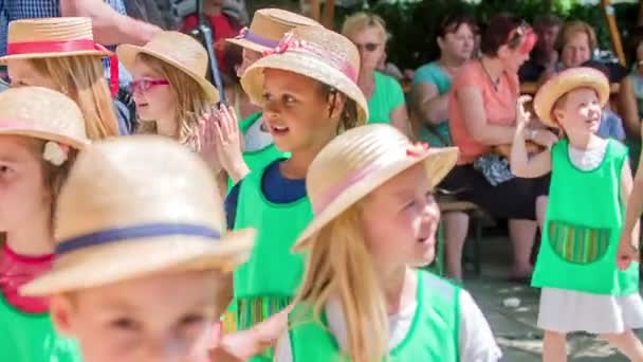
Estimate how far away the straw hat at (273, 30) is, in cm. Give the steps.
Endpoints: (226, 40), (320, 24)
Real size ≈ 32.8 cm
Size in pixels = √((320 − 226)² + (40 − 24)²) = 95 px
Focal length ≈ 2090 px
Distance = focal length × real size ÷ size in pixels = 2090 × 32.8 ÷ 95 = 721.6 cm
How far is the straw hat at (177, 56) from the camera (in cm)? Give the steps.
Endpoints: (116, 51), (218, 91)
Real size ≈ 39.4 cm
Size in pixels = √((218 − 116)² + (91 − 51)²) = 110 px
Distance = focal length × real size ÷ size in pixels = 2090 × 39.4 ÷ 110 = 748.6 cm
